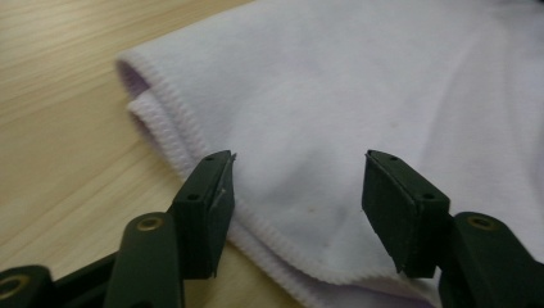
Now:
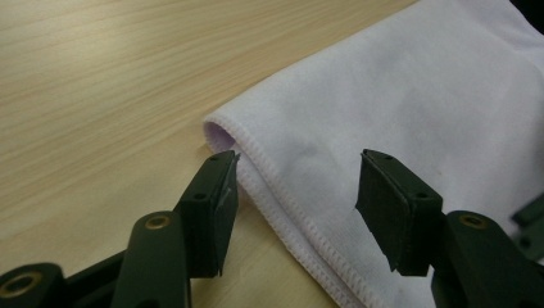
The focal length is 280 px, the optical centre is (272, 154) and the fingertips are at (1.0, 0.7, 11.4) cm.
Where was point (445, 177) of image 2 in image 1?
[400, 129]
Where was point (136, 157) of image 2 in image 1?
[51, 110]
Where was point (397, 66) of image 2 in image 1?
[354, 16]
